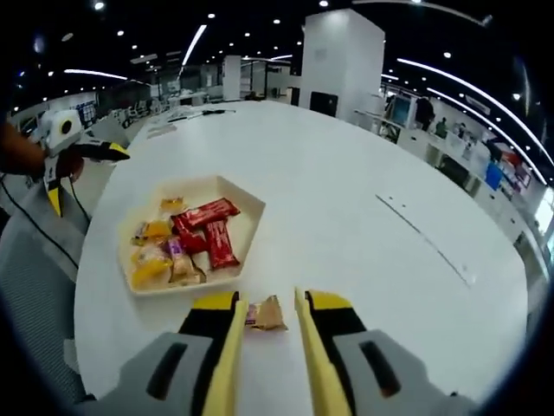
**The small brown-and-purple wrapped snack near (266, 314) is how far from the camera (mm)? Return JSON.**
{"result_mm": 149}

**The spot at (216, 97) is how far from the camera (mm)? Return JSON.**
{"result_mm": 5048}

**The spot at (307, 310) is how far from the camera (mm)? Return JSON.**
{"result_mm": 84}

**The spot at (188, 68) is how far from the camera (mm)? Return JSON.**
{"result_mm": 4186}

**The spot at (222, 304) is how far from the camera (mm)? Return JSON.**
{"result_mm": 85}

